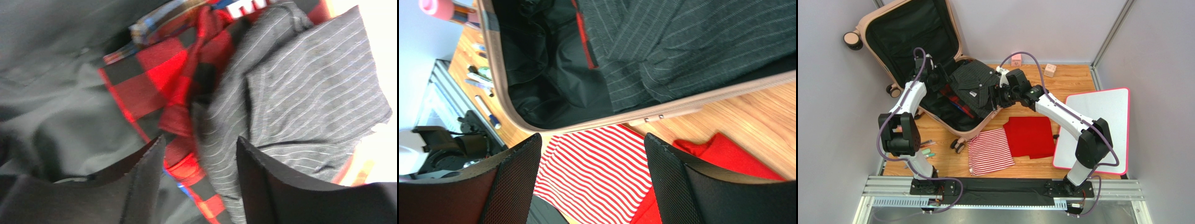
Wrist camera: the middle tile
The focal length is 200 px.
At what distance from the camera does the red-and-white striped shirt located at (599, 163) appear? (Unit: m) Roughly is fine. 0.35 m.
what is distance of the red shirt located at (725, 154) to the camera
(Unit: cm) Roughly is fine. 26 cm.
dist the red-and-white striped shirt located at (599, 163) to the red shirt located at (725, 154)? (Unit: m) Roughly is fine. 0.19 m.
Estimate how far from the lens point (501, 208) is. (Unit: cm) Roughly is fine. 8 cm.
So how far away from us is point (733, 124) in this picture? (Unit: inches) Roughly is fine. 10 in.
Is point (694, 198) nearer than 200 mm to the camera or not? Yes.
